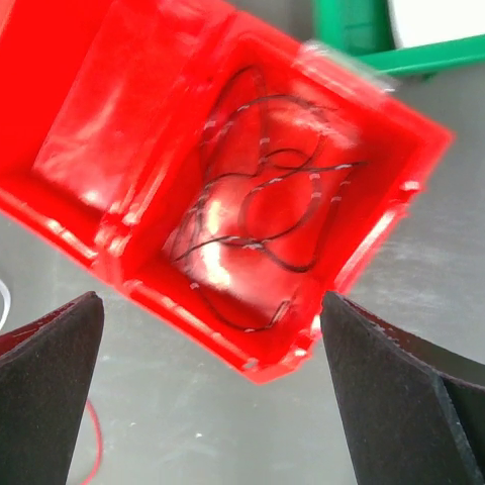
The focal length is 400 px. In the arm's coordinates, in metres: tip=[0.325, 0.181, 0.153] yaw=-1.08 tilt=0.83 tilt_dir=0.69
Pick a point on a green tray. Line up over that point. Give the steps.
Green tray: pixel (353, 25)
Going straight down, the gripper lands at: (254, 262)
Gap right in the picture ≈ 0.063 m
Gap up in the picture ≈ 0.156 m
Picture right, in the arm's axes = (cos(yaw), sin(yaw)) = (cos(-1.08), sin(-1.08)) = (0.471, -0.882)
Picture up, in the arm's axes = (-sin(yaw), cos(yaw)) = (0.882, 0.471)
Move = gap right * picture right + gap up * picture up = 0.063 * (0.471, -0.882) + 0.156 * (0.882, 0.471) = (0.167, 0.018) m
Goal = tip + move = (0.325, 0.181) + (0.167, 0.018) = (0.492, 0.199) m
Distance to move = sqrt(0.167^2 + 0.018^2) = 0.168 m
Already lined up (within 0.02 m)? 0.168 >= 0.02, so no
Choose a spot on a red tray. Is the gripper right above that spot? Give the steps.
Red tray: pixel (219, 171)
Going straight down, the gripper lands at: (254, 262)
Gap right in the picture ≈ -0.025 m
Gap up in the picture ≈ 0.064 m
Picture right, in the arm's axes = (cos(yaw), sin(yaw)) = (cos(-1.08), sin(-1.08)) = (0.471, -0.882)
Picture up, in the arm's axes = (-sin(yaw), cos(yaw)) = (0.882, 0.471)
Move = gap right * picture right + gap up * picture up = -0.025 * (0.471, -0.882) + 0.064 * (0.882, 0.471) = (0.045, 0.052) m
Goal = tip + move = (0.325, 0.181) + (0.045, 0.052) = (0.370, 0.233) m
Distance to move = sqrt(0.045^2 + 0.052^2) = 0.069 m
Lined up (within 0.02 m)? 0.069 >= 0.02, so no
